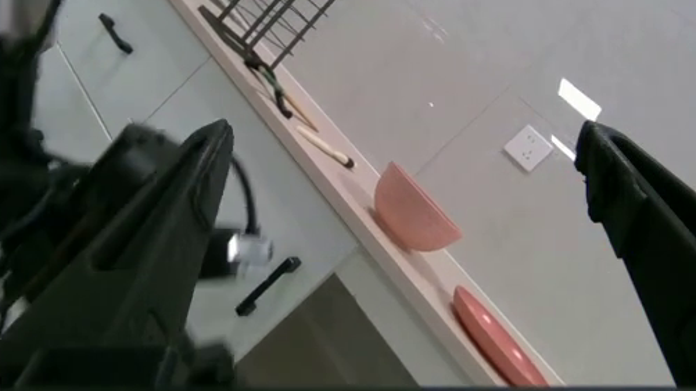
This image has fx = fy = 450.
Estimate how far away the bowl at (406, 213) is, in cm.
61.0
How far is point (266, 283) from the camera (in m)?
0.551
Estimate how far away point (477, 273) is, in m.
1.060
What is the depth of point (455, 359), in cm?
47.3
